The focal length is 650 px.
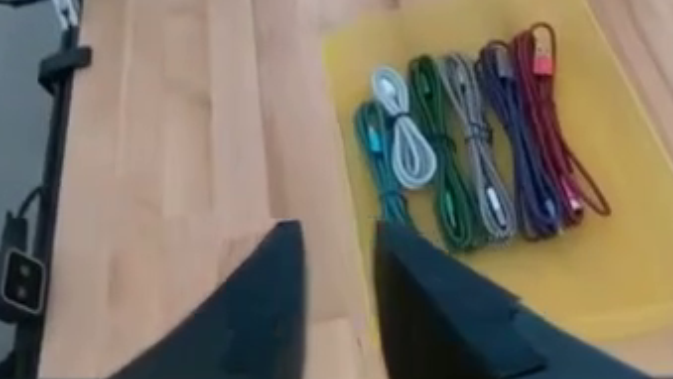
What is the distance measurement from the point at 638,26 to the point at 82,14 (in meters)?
0.551

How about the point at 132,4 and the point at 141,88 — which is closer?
the point at 141,88

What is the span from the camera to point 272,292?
0.078m

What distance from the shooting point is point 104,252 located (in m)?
0.524

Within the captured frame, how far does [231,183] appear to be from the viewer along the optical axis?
529mm

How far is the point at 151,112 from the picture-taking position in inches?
23.12

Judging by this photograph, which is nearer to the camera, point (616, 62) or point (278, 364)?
point (278, 364)

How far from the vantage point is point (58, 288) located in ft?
1.702

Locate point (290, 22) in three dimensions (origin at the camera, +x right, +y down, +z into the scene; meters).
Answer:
(-0.044, -0.159, 0.600)

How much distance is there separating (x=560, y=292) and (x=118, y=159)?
0.379 m

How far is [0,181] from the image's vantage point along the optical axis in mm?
1718

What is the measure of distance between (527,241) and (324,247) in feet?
0.463

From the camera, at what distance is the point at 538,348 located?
2.64 inches

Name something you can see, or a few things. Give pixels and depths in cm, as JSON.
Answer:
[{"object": "yellow tray", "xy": [648, 203], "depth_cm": 44.3}]

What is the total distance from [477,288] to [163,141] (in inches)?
20.38

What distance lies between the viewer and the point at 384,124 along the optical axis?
0.506 meters

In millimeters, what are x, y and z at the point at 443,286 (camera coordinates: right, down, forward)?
(13, 12, 82)
